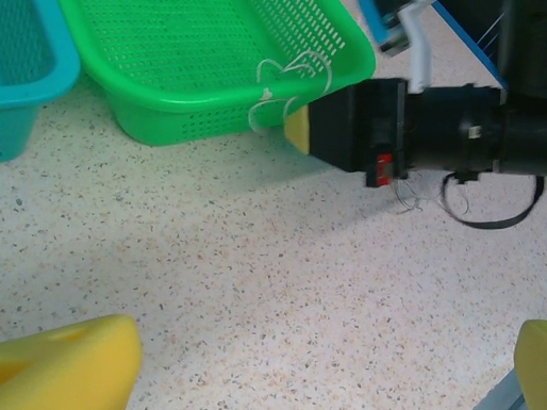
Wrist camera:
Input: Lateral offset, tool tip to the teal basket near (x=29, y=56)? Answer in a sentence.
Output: Measured left/right from the fingertips, the teal basket near (x=29, y=56) sits 20.2 cm to the left.
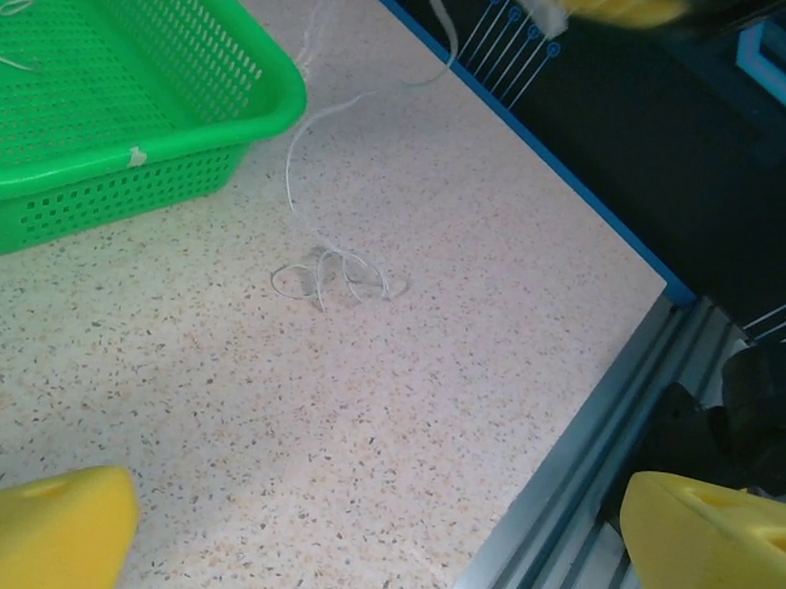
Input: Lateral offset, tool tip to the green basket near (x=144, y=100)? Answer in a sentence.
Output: Measured left/right from the fingertips, the green basket near (x=144, y=100) sits 19.3 cm to the left.
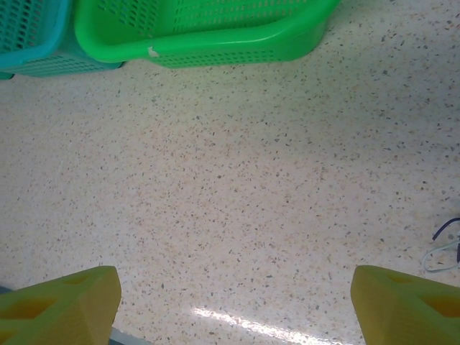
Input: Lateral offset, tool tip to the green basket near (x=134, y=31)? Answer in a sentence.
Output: Measured left/right from the fingertips, the green basket near (x=134, y=31) sits 11.3 cm to the left.
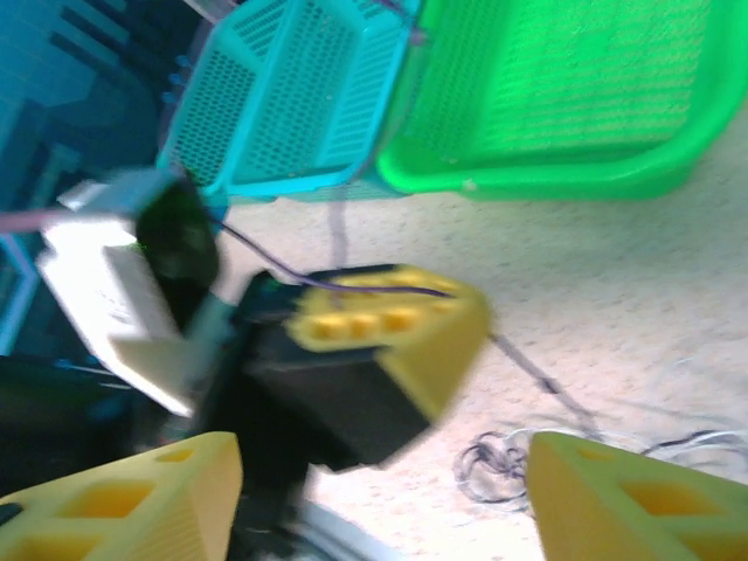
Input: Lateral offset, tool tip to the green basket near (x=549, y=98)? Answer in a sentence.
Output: Measured left/right from the fingertips, the green basket near (x=549, y=98) sits 15.7 cm to the right.
